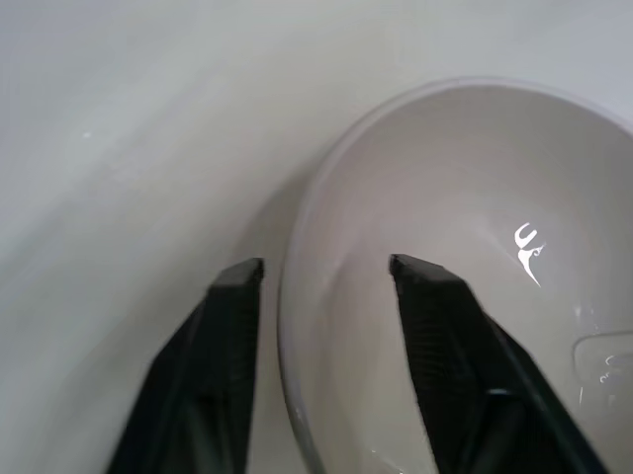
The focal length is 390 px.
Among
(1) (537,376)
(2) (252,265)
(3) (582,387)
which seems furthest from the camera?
(3) (582,387)

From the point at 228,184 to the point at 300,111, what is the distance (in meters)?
0.041

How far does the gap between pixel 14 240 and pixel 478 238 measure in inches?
6.06

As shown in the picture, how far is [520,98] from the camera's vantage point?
108 mm

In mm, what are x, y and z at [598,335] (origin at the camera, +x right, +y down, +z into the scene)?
(97, 33, 130)

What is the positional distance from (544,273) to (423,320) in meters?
0.083

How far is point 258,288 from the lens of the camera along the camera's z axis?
8.2 cm

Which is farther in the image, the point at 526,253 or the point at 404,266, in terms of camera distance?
the point at 526,253

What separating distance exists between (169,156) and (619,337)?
16.6cm

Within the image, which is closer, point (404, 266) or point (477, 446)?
point (477, 446)

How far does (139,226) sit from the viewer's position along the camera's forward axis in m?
0.133

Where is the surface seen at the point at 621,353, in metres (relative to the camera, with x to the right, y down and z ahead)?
(0.101, 0.038, 0.126)

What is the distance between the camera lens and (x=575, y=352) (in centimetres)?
13.1

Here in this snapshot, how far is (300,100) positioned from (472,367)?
0.404 ft

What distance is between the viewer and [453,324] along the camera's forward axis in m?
0.067

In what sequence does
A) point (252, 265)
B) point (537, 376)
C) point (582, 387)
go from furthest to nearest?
point (582, 387)
point (252, 265)
point (537, 376)

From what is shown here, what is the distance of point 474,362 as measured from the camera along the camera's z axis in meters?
0.062

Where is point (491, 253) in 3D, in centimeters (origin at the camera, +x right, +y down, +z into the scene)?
(6.2, 0.6, 13.5)

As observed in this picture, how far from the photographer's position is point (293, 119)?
0.496 ft

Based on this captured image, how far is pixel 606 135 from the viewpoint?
0.366 ft

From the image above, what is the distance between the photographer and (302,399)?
0.079 m

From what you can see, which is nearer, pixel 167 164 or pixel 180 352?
pixel 180 352
